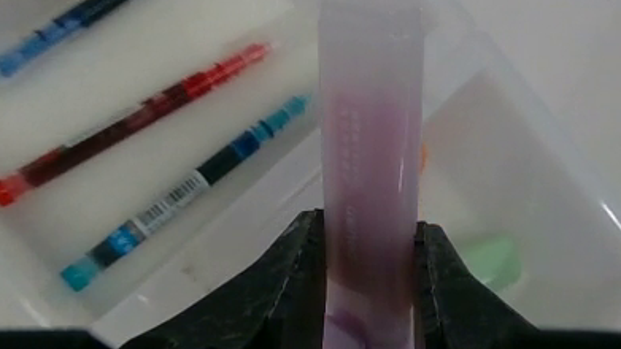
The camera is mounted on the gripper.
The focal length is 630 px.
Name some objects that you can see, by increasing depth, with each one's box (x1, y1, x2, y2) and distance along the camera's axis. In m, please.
blue pen: [60, 95, 310, 292], 0.230 m
green plastic object: [459, 235, 523, 292], 0.279 m

